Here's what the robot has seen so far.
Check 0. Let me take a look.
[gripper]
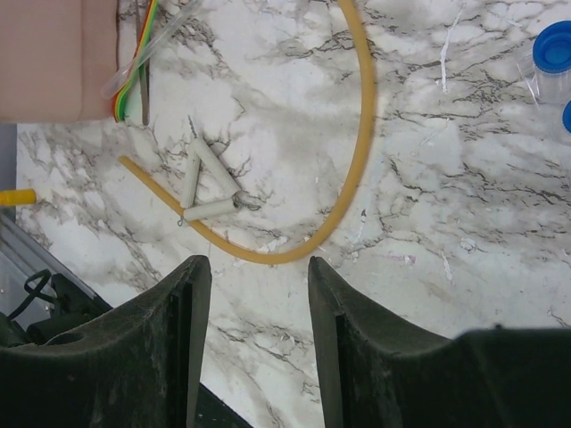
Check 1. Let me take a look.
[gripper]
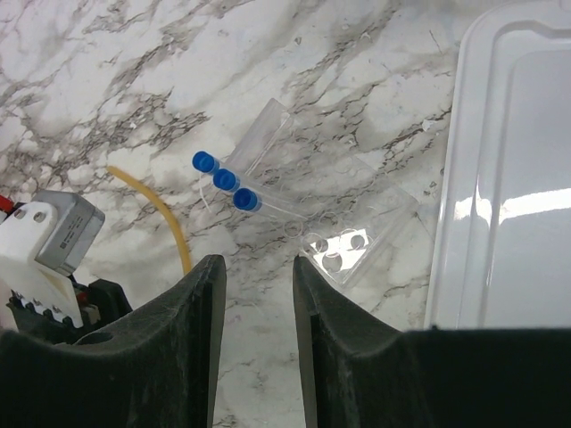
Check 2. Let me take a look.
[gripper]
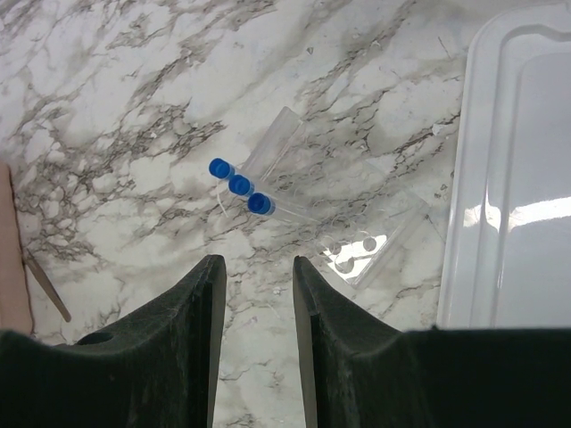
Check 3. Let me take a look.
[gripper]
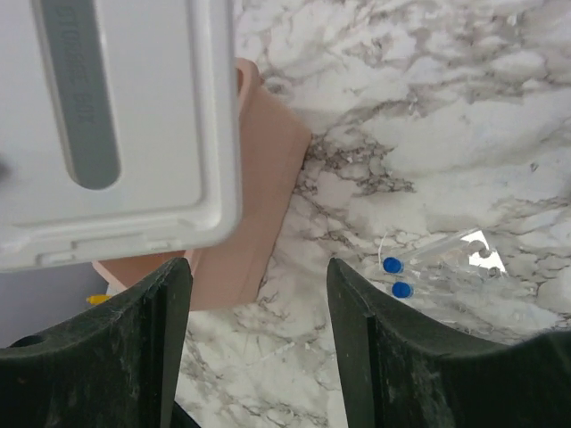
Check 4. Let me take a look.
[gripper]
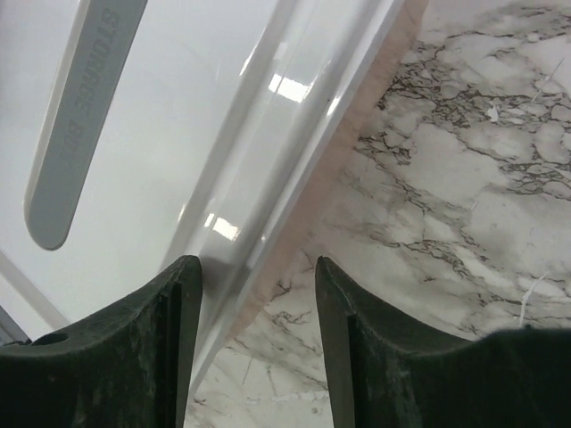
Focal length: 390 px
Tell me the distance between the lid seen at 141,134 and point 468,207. 20.3 cm.
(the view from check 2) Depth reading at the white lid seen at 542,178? 25.7 cm.
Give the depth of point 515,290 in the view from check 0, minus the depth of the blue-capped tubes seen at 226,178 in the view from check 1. -4.1 cm.
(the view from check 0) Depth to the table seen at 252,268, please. 30.2 cm.
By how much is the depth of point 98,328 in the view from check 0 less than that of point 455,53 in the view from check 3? 32.8 cm.
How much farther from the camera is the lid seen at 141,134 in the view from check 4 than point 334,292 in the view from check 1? 5.2 cm.
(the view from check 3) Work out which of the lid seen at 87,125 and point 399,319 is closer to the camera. Point 399,319.
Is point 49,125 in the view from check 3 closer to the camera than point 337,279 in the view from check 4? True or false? False.
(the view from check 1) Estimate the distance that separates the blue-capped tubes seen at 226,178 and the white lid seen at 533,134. 20.3 cm.
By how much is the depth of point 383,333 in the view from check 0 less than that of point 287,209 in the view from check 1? 24.0 cm.
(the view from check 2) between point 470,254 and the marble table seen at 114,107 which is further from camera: The marble table seen at 114,107.
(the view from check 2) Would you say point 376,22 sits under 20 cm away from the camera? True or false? False.
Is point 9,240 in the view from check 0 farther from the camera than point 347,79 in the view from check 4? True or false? True.
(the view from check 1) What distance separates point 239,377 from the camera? 31.2 cm.
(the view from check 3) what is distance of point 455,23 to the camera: 41.4 cm.
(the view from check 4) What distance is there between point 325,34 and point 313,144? 3.5 cm.
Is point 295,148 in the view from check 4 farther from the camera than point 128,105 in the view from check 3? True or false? False.
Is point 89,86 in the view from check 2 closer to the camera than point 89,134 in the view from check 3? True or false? False.
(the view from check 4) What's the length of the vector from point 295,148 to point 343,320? 6.5 cm.
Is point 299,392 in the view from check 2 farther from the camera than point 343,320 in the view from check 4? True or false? True.
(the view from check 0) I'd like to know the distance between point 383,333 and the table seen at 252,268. 23.2 cm.
